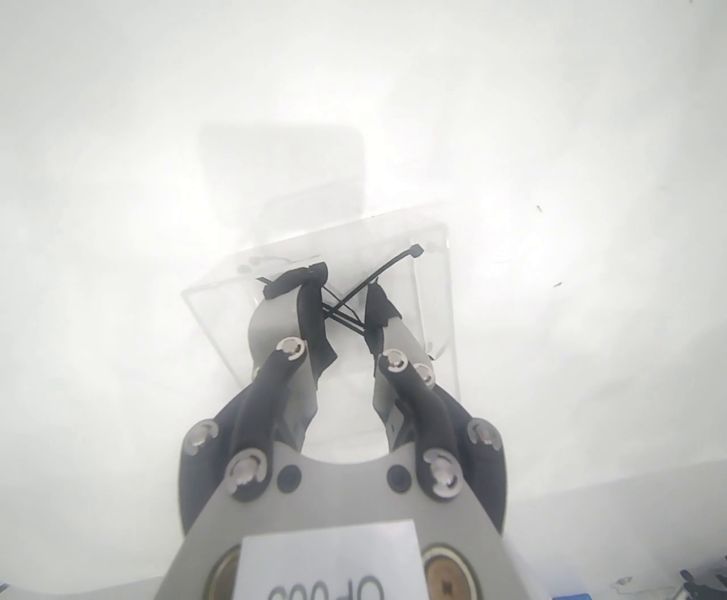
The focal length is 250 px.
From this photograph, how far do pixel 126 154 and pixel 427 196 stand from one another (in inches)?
5.09

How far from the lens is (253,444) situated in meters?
0.063

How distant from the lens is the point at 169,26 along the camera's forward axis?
0.089 m

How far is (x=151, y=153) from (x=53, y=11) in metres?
0.046

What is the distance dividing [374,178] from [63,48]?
12.0 centimetres

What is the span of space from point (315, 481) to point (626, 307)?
0.197 m

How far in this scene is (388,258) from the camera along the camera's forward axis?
0.421 ft

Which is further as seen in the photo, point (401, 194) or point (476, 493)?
point (401, 194)

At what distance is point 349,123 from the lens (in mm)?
103

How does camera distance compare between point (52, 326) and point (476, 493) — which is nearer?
point (476, 493)

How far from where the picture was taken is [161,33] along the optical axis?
0.293 ft

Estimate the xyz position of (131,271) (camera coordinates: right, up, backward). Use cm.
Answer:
(-10.9, 1.3, -12.6)

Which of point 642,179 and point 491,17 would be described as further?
point 642,179

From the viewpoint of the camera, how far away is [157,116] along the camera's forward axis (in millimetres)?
100

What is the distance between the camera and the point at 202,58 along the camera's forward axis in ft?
0.305

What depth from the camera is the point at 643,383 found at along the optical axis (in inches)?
6.99

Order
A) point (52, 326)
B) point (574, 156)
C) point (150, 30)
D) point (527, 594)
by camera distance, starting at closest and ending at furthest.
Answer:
point (527, 594)
point (150, 30)
point (574, 156)
point (52, 326)

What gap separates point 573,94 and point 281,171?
0.404 feet

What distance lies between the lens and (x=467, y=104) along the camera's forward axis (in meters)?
0.102

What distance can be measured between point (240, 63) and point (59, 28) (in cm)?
6.1

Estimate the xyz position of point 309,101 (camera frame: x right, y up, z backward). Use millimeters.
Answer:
(-16, 77, -100)

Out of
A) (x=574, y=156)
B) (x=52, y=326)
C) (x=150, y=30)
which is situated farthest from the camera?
(x=52, y=326)

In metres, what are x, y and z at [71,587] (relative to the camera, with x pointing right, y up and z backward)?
(-0.294, -0.307, -0.268)
